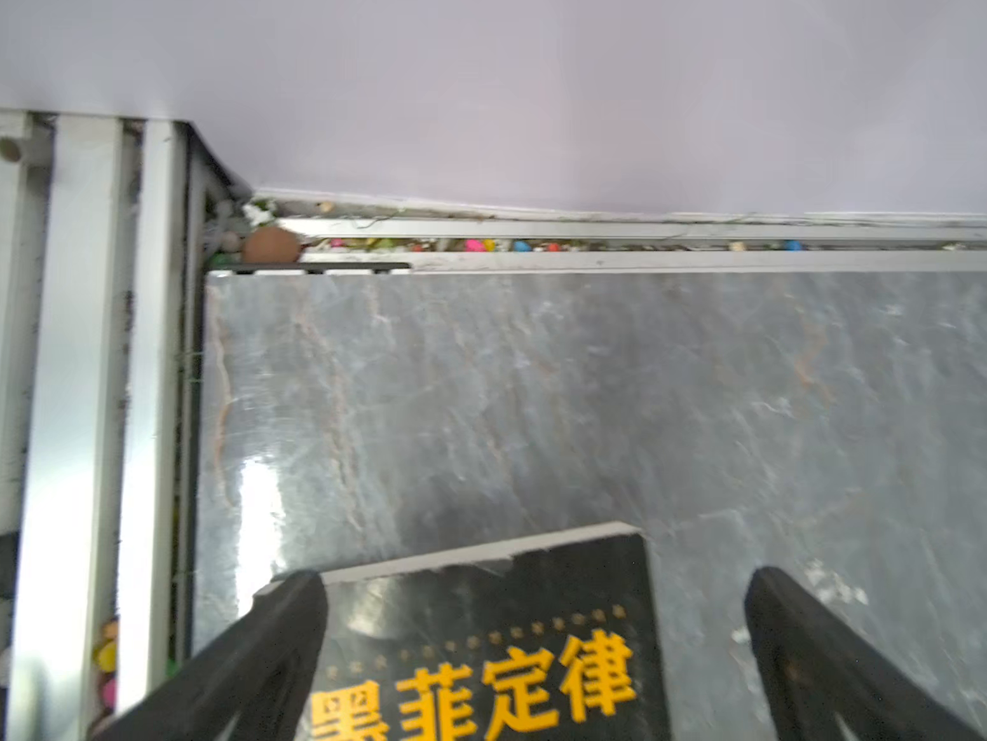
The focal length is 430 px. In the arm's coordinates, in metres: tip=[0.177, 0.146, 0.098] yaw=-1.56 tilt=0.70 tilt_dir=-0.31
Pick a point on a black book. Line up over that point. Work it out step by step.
Black book: at (491, 641)
Going straight down, the gripper lands at: (467, 527)
Offset right in the picture ≈ 0.008 m
Offset up in the picture ≈ -0.034 m
Picture right, in the arm's axes = (cos(yaw), sin(yaw)) = (cos(-1.56), sin(-1.56)) = (0.011, -1.000)
Picture up, in the arm's axes = (-sin(yaw), cos(yaw)) = (1.000, 0.011)
Move = offset right * picture right + offset up * picture up = 0.008 * (0.011, -1.000) + (-0.034) * (1.000, 0.011) = (-0.034, -0.008) m
Goal = tip + move = (0.177, 0.146) + (-0.034, -0.008) = (0.143, 0.138) m
Length of the move = sqrt((-0.034)^2 + (-0.008)^2) = 0.035 m
Lined up to begin with (within 0.02 m)? 0.035 >= 0.02, so no
